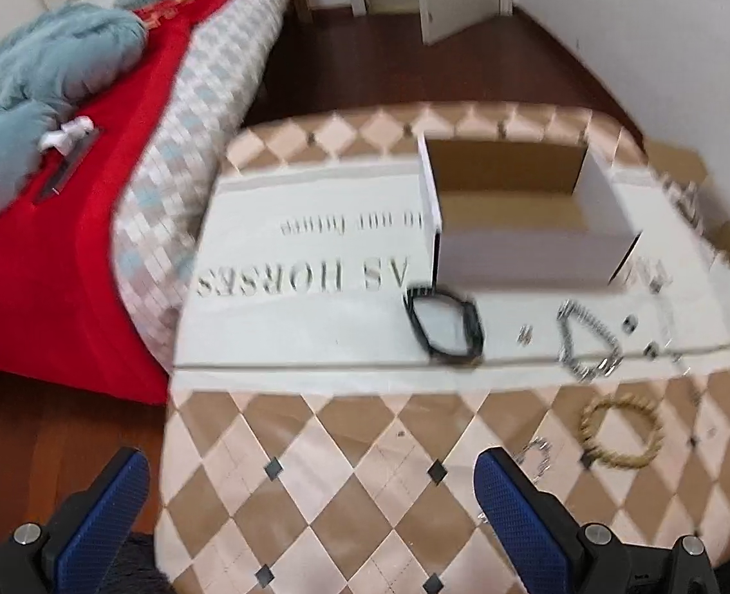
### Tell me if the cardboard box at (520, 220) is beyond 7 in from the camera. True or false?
True.

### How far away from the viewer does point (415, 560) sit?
9.0 in.

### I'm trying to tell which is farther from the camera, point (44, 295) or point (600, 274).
Point (44, 295).

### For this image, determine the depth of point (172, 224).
17.0 in.

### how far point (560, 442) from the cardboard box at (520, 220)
8.5 in.

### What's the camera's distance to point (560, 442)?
10.3 in.

